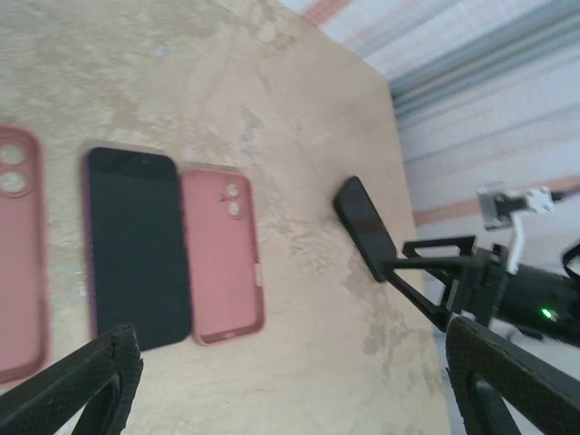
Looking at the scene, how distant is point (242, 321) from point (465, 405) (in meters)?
0.255

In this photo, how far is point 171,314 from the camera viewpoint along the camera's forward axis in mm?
266

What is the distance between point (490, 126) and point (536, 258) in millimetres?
238

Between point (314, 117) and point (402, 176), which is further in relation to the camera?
point (402, 176)

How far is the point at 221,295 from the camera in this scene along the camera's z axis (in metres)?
0.308

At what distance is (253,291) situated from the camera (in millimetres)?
335

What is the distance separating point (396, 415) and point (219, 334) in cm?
30.9

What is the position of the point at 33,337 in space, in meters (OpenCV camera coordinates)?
(-0.149, 0.072, 0.206)

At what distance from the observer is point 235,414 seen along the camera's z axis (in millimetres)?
293

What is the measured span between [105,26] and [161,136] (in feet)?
0.315

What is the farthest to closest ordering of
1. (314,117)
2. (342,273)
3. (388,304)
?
(388,304), (314,117), (342,273)

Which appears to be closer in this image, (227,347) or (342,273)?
(227,347)

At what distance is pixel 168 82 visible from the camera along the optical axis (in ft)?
1.035

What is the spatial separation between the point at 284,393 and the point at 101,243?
0.713 ft

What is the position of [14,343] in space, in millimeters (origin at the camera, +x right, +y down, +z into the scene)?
(-155, 73, 199)

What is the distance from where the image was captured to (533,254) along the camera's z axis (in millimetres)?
566

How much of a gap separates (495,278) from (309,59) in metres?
0.369

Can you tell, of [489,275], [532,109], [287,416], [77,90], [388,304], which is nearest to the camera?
[77,90]

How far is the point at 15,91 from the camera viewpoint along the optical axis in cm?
22.8

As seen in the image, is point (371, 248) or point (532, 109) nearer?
point (371, 248)

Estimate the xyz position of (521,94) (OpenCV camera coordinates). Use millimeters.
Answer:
(398, -204, 591)

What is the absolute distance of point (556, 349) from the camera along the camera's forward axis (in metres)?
0.537

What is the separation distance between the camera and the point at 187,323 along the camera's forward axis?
0.897 feet
